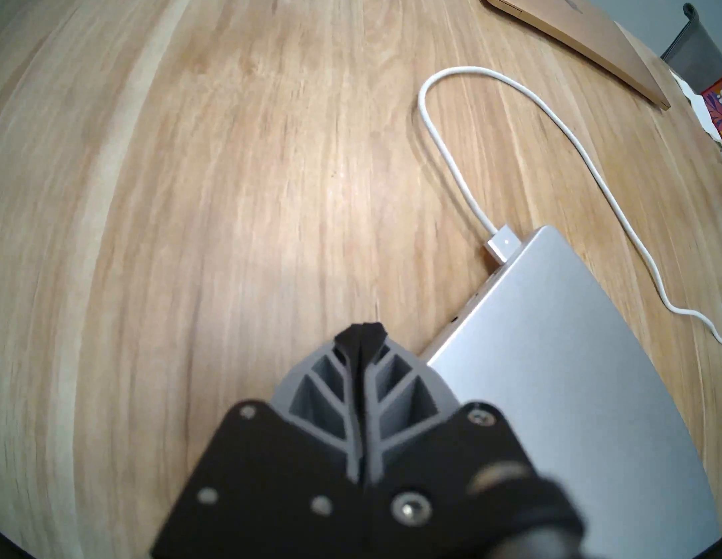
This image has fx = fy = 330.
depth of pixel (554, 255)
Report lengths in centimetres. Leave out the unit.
14.9
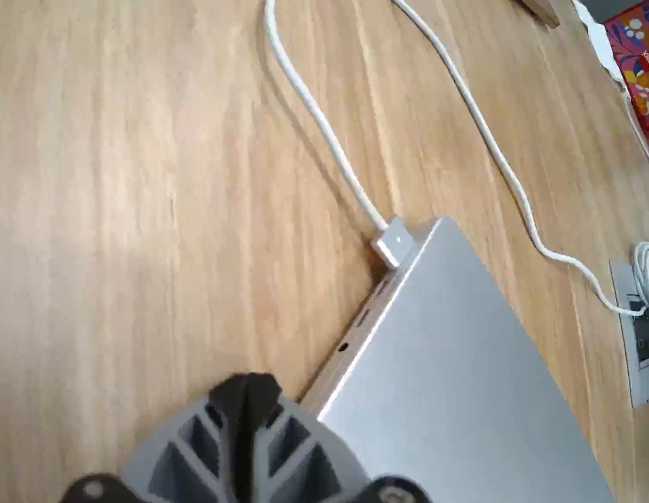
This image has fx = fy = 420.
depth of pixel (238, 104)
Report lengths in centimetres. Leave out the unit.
14.2
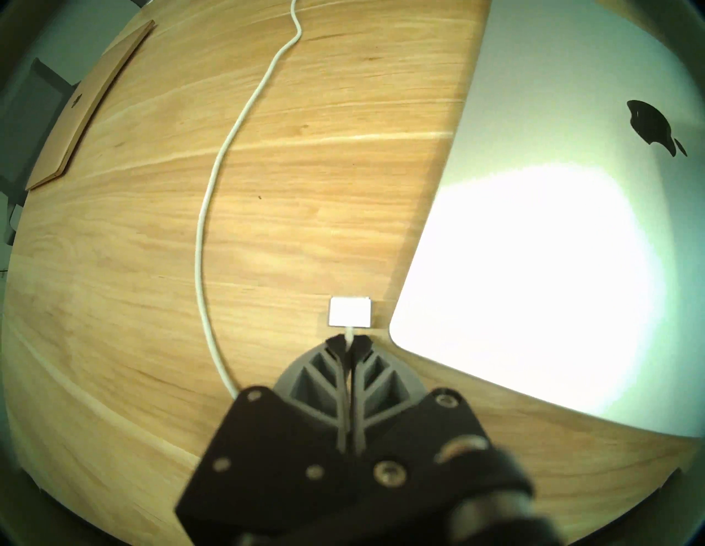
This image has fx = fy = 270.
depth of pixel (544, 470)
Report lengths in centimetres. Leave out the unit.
9.4
